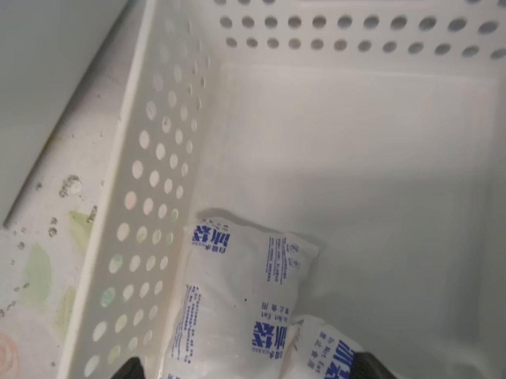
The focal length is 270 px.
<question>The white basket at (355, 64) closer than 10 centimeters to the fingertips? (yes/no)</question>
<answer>No.</answer>
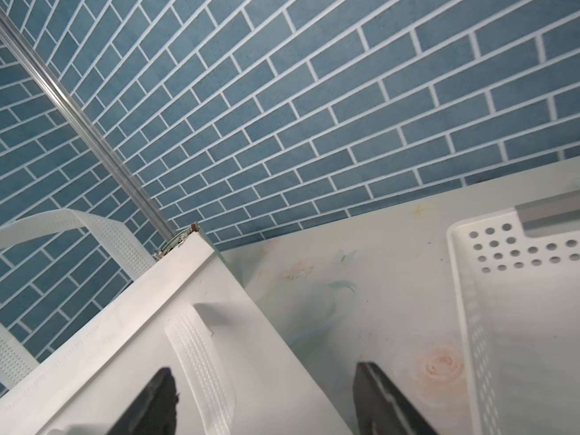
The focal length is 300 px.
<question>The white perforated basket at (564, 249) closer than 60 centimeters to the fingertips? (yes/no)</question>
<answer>Yes.</answer>
